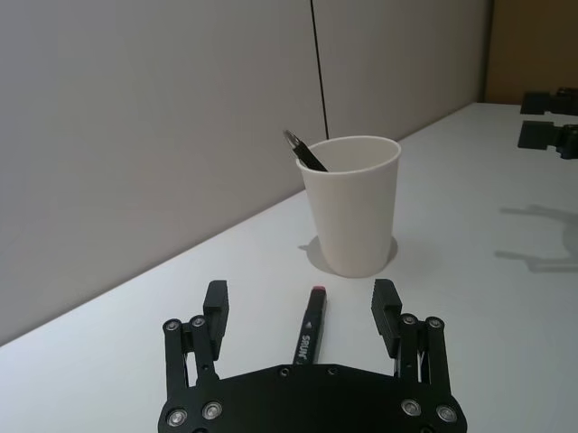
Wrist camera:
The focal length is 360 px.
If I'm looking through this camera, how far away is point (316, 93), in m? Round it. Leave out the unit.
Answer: 0.49
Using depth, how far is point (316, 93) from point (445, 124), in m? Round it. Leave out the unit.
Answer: 0.33
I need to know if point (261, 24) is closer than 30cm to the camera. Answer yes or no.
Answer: No
